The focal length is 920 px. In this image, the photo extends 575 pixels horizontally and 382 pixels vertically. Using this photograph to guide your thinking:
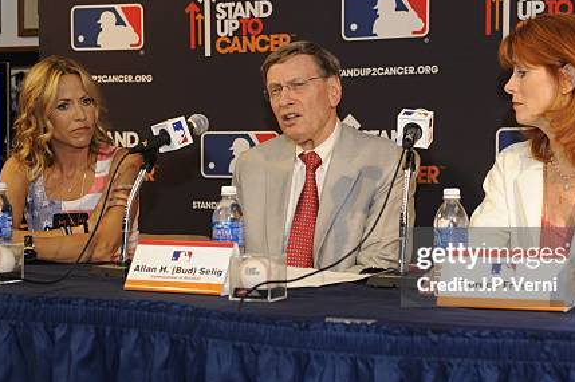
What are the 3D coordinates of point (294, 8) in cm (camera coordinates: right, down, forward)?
(2, -66, 334)

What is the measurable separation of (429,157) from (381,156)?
18.6 inches

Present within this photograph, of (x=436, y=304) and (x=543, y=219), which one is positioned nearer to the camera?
(x=436, y=304)

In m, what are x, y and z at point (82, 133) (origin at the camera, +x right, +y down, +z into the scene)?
(-0.63, -0.18, 2.87)

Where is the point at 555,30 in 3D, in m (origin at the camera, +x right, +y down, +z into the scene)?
(0.64, -0.38, 2.17)

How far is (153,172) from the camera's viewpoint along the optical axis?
363 centimetres

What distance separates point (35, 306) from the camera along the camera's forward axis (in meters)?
1.72

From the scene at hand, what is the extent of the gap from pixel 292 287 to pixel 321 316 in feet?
1.19

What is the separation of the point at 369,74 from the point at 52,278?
1.55m

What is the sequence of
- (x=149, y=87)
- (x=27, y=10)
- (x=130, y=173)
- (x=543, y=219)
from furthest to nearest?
(x=27, y=10), (x=149, y=87), (x=130, y=173), (x=543, y=219)

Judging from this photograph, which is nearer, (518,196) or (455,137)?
(518,196)

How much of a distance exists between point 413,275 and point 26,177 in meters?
1.65

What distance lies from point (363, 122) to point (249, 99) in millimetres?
459

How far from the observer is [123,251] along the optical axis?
84.2 inches

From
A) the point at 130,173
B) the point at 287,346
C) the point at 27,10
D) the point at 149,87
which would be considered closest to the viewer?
the point at 287,346

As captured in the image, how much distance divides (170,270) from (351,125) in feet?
5.15

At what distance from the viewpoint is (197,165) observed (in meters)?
3.55

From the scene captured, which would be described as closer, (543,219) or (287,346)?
(287,346)

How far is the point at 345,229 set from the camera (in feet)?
8.55

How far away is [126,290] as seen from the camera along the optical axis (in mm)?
1824

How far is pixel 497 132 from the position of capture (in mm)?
3048

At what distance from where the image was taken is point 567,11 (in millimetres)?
2920

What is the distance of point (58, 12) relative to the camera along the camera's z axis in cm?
378
